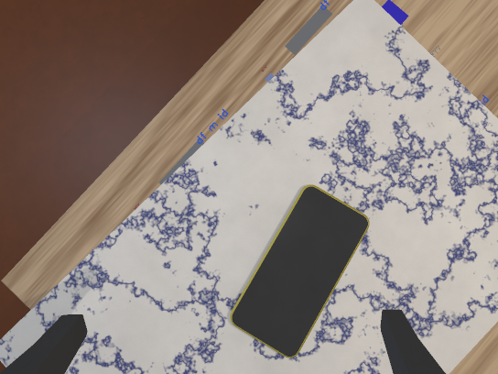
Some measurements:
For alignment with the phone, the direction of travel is right.
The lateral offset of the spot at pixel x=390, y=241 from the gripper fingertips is 12.5 cm right.
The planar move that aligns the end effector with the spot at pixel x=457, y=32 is 20.4 cm right and 7.6 cm up.
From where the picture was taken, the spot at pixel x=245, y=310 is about 34.8 cm away.
